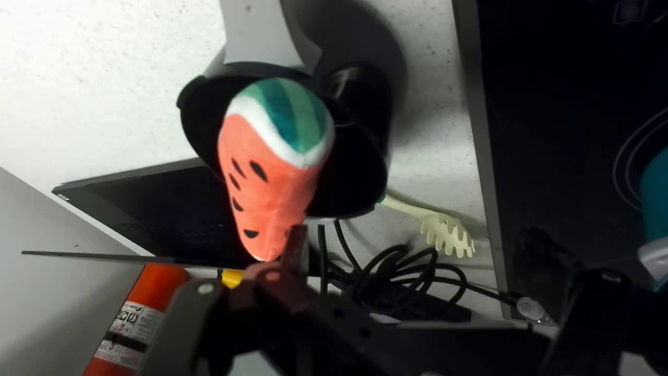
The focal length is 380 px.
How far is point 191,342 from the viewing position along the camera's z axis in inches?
3.46

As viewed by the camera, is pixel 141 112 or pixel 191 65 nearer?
pixel 191 65

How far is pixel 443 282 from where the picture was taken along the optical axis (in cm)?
43.4

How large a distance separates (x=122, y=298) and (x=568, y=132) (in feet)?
2.968

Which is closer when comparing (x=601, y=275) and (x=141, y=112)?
(x=601, y=275)

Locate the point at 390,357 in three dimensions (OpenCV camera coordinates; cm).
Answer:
(1.1, 3.3, 7.5)

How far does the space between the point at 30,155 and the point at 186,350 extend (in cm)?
58.5

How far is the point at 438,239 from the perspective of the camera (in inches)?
13.83

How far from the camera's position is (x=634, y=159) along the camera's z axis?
230 millimetres

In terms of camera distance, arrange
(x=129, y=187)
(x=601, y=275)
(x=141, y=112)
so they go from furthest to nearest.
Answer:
1. (x=129, y=187)
2. (x=141, y=112)
3. (x=601, y=275)

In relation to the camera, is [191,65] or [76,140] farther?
[76,140]

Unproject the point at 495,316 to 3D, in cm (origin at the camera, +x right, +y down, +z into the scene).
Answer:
(21.1, 16.9, 50.6)

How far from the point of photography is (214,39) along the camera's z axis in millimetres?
255

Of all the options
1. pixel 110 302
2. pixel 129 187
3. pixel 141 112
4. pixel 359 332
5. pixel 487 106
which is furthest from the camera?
pixel 110 302

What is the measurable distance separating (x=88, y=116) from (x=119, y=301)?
59.1cm

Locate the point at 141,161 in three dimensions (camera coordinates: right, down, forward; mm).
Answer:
(-222, -31, 439)

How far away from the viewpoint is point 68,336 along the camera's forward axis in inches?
29.30

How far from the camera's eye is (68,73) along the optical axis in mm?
337

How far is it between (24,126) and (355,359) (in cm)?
53.8

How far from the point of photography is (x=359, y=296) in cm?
40.7

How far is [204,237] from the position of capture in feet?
1.784
